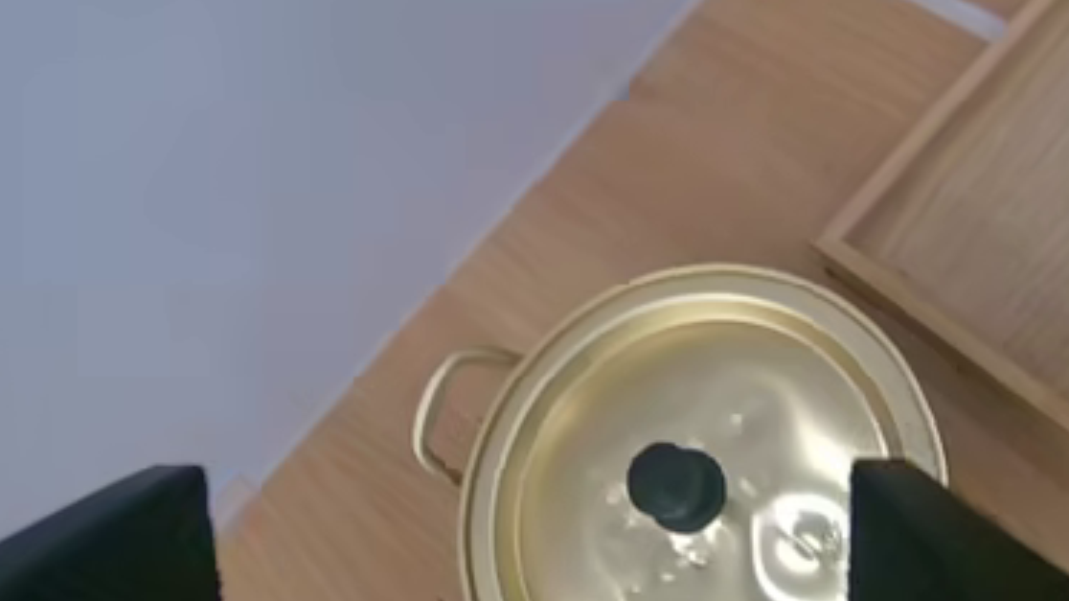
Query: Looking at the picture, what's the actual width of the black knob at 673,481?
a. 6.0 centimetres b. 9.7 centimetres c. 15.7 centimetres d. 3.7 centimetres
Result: d. 3.7 centimetres
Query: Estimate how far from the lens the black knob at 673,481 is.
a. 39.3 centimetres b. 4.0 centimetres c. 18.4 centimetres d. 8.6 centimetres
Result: a. 39.3 centimetres
